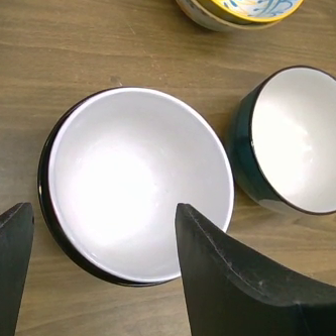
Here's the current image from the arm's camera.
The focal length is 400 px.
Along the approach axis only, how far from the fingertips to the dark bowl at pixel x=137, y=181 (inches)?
3.7 in
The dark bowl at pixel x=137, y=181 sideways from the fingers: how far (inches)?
right by 0.7 in
